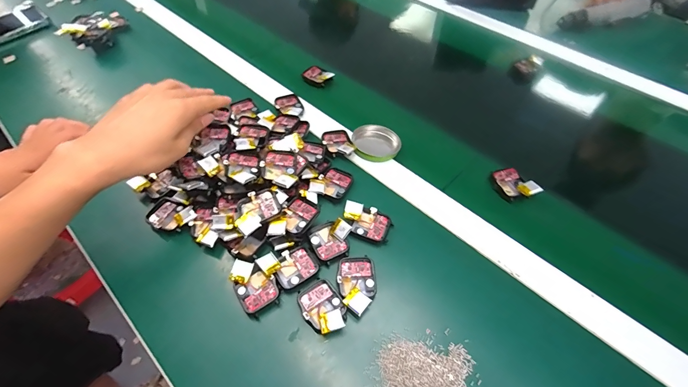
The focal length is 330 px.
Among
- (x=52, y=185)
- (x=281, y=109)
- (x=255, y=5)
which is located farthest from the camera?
(x=255, y=5)

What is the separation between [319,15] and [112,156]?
1.250 metres

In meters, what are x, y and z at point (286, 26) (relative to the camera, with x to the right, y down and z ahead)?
(-0.233, -0.684, 1.348)

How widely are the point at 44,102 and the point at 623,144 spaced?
132.0 centimetres

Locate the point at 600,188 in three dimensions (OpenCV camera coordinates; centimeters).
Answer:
(76.6, -1.5, 98.7)

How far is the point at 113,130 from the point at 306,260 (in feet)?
0.710

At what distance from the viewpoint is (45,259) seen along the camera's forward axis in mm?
1093

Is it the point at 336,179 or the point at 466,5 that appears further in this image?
the point at 466,5

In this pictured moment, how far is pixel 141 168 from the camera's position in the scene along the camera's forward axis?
307 mm

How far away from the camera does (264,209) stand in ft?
1.146

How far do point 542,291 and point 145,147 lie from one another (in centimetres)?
41.3

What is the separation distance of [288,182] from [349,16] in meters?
1.251

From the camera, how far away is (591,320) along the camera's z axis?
31.9cm

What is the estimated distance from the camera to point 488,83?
1.240m

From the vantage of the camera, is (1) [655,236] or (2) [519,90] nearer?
(1) [655,236]

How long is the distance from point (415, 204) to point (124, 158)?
30.4 centimetres

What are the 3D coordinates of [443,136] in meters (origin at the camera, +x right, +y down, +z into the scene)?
(0.148, -0.085, 0.494)

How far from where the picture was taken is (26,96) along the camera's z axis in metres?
0.518

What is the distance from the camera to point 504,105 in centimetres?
122.0

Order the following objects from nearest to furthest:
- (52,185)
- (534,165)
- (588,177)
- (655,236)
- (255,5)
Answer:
(52,185)
(655,236)
(588,177)
(534,165)
(255,5)

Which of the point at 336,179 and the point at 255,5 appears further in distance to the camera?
the point at 255,5

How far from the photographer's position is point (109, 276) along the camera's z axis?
1.143 ft

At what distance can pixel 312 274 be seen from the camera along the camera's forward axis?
33.6 cm
